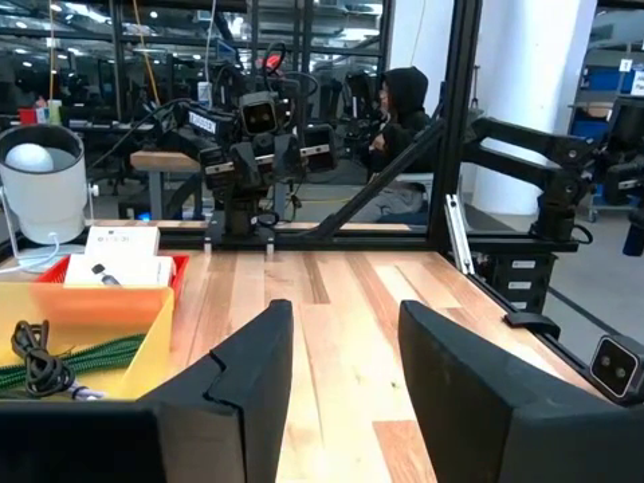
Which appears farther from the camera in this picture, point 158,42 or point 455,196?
point 158,42

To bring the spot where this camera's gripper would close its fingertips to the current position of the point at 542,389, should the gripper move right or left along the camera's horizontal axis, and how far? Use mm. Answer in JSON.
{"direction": "right", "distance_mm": 25}

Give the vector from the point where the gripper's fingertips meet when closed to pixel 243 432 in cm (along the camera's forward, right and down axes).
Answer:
(-5.1, -1.8, 0.6)

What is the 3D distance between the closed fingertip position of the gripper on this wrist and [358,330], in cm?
41.9

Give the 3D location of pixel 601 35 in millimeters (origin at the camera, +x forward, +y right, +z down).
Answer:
(4001, 2544, -1874)

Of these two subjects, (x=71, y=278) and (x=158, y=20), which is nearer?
(x=71, y=278)

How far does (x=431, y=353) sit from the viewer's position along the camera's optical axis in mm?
84

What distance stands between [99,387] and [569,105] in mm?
4547

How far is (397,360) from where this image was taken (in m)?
0.458

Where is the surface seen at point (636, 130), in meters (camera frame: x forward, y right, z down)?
(0.684, 0.489, -0.172)

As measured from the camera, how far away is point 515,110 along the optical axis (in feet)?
12.433

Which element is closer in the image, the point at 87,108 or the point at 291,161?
the point at 291,161

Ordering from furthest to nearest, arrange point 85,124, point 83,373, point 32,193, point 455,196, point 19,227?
point 85,124
point 455,196
point 19,227
point 32,193
point 83,373

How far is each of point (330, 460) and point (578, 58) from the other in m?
4.567

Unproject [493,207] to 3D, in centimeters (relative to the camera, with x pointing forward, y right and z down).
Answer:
(381.9, 148.7, -29.7)

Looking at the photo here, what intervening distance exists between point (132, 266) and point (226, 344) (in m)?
0.479

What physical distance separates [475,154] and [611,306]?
2.219 metres

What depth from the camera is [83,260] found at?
0.502m

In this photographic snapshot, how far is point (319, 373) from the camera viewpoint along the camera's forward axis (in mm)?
429

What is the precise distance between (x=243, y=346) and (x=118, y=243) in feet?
1.703

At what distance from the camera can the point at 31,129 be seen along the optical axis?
23.77 inches

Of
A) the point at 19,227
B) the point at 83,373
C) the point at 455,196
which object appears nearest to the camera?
the point at 83,373

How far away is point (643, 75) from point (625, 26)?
1.602ft

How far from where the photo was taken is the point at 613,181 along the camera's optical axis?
2.328ft

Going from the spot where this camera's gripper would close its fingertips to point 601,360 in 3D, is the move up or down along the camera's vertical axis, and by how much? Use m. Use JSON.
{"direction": "down", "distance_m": 0.094}

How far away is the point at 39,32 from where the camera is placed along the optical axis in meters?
3.713

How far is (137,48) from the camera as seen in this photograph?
382.7 centimetres
